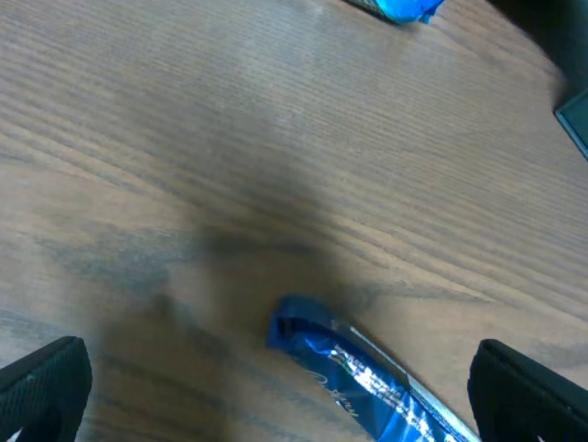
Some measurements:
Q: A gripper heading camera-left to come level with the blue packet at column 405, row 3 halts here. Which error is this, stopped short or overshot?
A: overshot
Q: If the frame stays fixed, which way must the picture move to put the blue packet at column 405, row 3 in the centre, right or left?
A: left
